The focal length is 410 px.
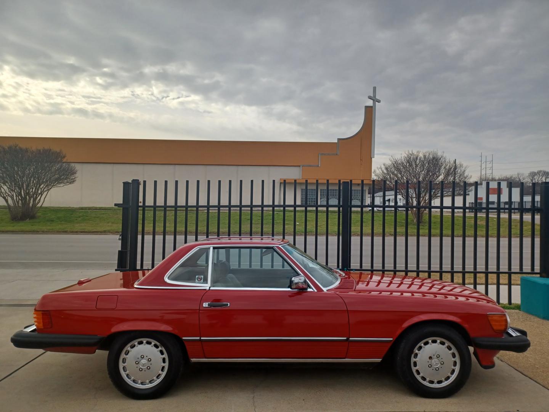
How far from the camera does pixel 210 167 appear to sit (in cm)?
3947

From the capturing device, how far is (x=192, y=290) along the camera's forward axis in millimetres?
3775

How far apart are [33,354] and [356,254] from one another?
11.6 meters

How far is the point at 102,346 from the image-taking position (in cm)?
381

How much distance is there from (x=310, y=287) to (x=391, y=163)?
23.7m

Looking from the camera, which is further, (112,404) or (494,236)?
(494,236)

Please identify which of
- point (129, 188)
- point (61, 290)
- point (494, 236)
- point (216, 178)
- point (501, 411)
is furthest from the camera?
point (216, 178)

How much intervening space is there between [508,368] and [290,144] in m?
36.0

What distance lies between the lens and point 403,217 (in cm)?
2703

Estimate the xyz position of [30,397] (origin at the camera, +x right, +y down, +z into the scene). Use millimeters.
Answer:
(-2188, 1717, 3672)

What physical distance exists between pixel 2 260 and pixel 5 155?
15063 mm

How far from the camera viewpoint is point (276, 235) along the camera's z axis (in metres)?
20.4

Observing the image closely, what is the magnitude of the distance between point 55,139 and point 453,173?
36.1 meters

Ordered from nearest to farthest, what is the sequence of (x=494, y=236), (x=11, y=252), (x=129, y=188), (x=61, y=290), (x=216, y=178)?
(x=61, y=290) < (x=129, y=188) < (x=11, y=252) < (x=494, y=236) < (x=216, y=178)

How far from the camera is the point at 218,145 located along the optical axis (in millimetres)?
39438

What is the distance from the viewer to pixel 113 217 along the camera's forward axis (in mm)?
28344

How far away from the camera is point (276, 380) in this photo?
401 cm

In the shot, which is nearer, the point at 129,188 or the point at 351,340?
the point at 351,340

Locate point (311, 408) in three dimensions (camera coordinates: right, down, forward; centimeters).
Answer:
(31, 169, 343)

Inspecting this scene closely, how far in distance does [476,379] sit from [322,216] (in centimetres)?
2265

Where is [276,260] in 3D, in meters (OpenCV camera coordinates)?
(0.02, 0.55, 4.16)

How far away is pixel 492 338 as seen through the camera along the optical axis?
11.9 ft
